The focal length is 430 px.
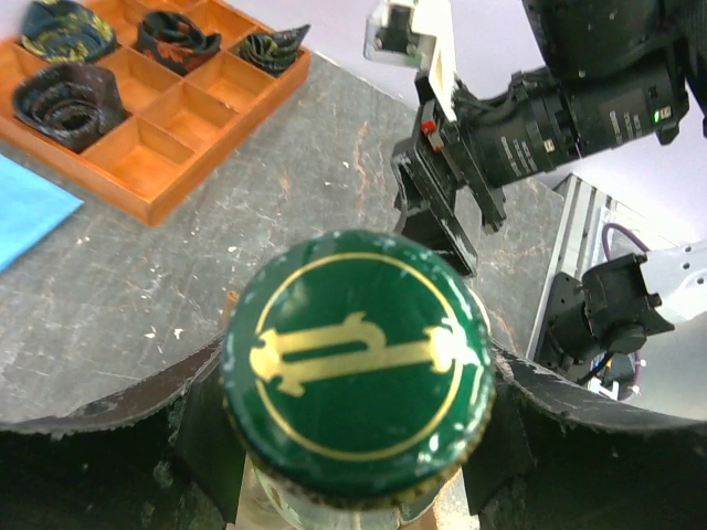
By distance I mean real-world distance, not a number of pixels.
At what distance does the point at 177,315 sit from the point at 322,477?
0.407m

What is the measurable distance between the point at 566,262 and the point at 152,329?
1.803 ft

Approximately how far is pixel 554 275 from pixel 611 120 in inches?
16.08

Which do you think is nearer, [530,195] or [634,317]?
[634,317]

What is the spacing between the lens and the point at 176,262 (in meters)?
0.459

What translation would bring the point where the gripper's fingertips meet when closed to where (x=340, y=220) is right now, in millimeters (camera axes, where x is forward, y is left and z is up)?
(400, 22, 75)

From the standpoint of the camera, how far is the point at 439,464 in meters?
0.066

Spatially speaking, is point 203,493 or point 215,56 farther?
point 215,56

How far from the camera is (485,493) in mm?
100

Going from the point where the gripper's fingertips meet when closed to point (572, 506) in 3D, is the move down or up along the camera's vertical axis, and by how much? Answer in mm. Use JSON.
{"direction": "down", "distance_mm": 17}

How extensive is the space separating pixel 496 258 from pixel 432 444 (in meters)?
0.555

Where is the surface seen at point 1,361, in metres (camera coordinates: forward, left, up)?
(0.369, 0.310, -0.084)

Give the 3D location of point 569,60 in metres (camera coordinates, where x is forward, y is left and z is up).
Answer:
(0.217, -0.106, 0.104)

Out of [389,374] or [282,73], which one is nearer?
[389,374]

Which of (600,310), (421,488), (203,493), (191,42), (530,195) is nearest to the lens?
(421,488)

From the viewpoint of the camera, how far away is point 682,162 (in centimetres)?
66.8

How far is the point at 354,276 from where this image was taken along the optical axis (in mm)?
77

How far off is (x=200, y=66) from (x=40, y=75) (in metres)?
0.173

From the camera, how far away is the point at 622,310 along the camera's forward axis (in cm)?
42.4

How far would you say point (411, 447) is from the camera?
6.6cm

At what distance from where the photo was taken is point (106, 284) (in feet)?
1.400

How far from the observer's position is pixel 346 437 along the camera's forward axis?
0.066m

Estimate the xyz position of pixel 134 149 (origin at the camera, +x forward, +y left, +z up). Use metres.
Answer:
(0.505, 0.267, 0.135)

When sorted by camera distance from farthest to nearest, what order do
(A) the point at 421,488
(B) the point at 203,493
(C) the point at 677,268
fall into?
(C) the point at 677,268, (B) the point at 203,493, (A) the point at 421,488

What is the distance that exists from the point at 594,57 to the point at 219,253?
0.392 meters

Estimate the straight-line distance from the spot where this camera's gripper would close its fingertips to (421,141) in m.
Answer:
0.132

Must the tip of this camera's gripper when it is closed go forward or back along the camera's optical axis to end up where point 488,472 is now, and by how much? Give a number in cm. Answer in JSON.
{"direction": "back", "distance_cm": 5.1}
